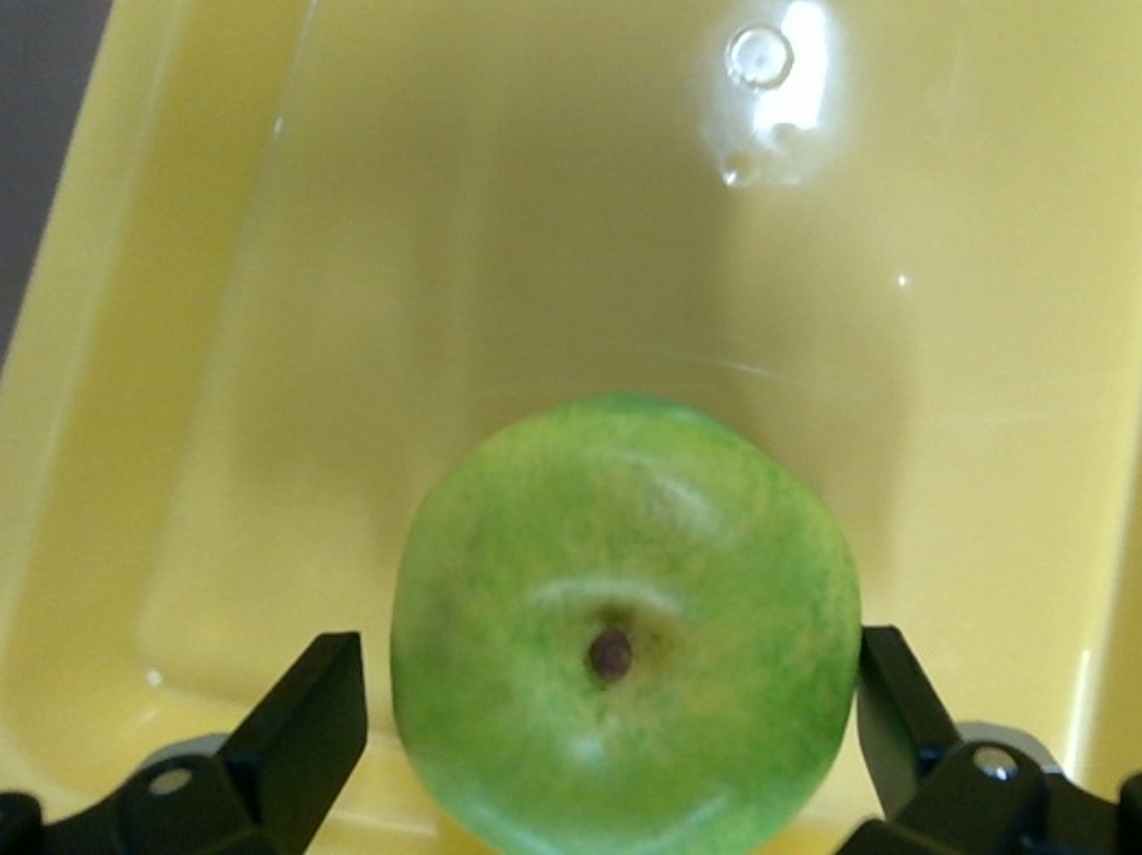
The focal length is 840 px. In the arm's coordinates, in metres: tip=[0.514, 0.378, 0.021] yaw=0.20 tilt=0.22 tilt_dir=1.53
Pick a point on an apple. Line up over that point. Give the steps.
Apple: at (629, 612)
Spot straight below the gripper: (610, 644)
Offset right in the image: about 0.003 m
Offset up in the image: about 0.017 m
Image right, in the arm's axes = (cos(yaw), sin(yaw)) = (cos(0.20), sin(0.20)) = (0.980, 0.199)
Image up, in the arm's axes = (-sin(yaw), cos(yaw)) = (-0.199, 0.980)
Move = offset right * image right + offset up * image up = 0.003 * (0.980, 0.199) + 0.017 * (-0.199, 0.980) = (0.000, 0.017) m
New position = tip + move = (0.514, 0.378) + (0.000, 0.017) = (0.514, 0.395) m
Distance to move = sqrt(0.000^2 + 0.017^2) = 0.017 m
Lined up already (within 0.02 m)? 0.017 < 0.02, so yes
